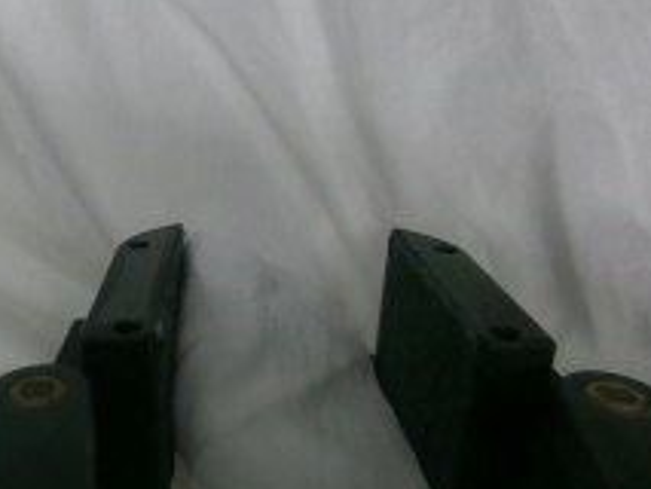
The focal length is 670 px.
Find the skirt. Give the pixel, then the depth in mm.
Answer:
(32, 87), 128 mm

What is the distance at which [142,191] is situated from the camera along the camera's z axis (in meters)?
0.127

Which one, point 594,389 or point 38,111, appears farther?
point 38,111

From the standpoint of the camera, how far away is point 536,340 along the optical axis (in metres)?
0.078

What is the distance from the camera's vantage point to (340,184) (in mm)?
134

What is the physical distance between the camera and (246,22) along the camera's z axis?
0.143 metres

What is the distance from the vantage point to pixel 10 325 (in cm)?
11.2

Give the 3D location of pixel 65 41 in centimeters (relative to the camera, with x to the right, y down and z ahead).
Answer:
(-5.4, -4.2, 13.2)

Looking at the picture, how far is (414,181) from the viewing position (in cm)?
13.6

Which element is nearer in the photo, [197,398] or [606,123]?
[197,398]

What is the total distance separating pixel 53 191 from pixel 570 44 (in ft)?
0.374

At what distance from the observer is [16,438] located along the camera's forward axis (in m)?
0.059

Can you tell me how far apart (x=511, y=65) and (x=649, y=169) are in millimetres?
34

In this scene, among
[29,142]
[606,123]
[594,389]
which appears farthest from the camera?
[606,123]

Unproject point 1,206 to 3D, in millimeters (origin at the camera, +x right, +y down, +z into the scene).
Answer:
(-62, -7, 119)

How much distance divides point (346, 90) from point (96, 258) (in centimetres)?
6.2

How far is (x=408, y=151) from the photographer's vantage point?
138 millimetres

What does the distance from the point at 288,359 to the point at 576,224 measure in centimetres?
6.1
